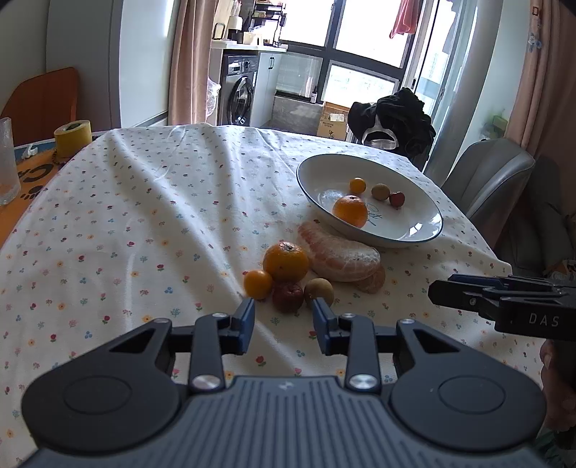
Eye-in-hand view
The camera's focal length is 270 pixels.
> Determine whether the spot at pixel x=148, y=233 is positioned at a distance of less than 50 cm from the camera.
Yes.
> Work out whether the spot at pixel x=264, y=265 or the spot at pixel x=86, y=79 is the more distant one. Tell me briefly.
The spot at pixel x=86, y=79 is the more distant one.
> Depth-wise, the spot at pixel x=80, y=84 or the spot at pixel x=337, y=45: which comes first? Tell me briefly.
The spot at pixel x=80, y=84, it seems.
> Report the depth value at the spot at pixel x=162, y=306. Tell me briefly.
I'd say 19.9 cm.
